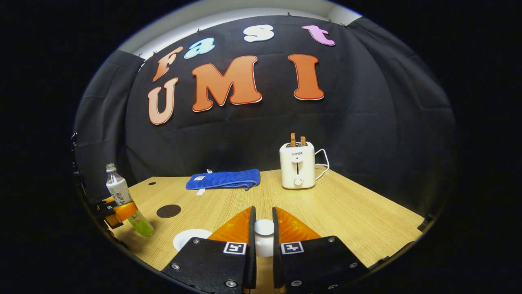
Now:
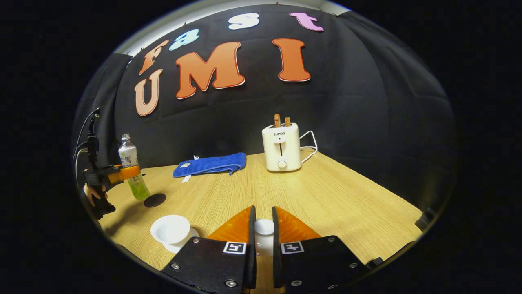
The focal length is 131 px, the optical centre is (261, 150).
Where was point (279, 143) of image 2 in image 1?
[297, 162]
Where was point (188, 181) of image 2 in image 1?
[203, 195]
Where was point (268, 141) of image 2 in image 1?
[285, 160]
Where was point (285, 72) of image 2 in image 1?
[300, 90]
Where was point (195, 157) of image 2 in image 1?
[208, 171]
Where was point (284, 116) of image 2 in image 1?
[300, 135]
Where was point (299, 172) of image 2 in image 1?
[313, 189]
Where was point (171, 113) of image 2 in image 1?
[186, 125]
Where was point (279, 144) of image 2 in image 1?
[297, 163]
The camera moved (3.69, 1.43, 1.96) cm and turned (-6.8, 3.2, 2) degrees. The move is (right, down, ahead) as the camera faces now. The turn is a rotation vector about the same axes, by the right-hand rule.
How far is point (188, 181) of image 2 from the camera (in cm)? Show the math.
Same point in image 1: (203, 195)
Lens distortion: too large to triangulate
Estimated depth ≈ 44.3 cm
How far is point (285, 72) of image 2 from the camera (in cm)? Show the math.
Same point in image 1: (300, 90)
Lens distortion: too large to triangulate
Estimated depth ≈ 53.1 cm
